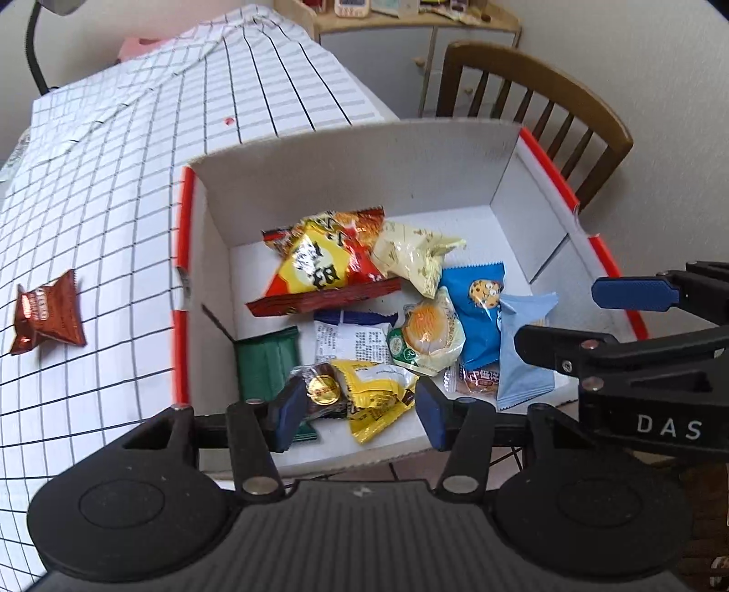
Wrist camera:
**Work out how far pixel (496, 33) is from the camera's viewpoint.
A. 410 mm
B. 656 mm
C. 161 mm
D. 257 mm**
B

**Measure the straight-line distance from pixel (233, 109) to pixel (224, 279).
A. 672 mm
B. 319 mm**
B

**From the camera, how far is pixel (224, 279)?
A. 271 mm
B. 149 mm**
A

**Estimate depth: pixel (316, 232).
A. 237 mm
B. 430 mm**
A

**Of pixel (647, 285) and pixel (233, 109), which one is farther from the camera?
A. pixel (647, 285)
B. pixel (233, 109)**
B

**From this vantage point, how far off is pixel (496, 227)?
A. 185 mm
B. 328 mm
C. 1034 mm
D. 582 mm**
B

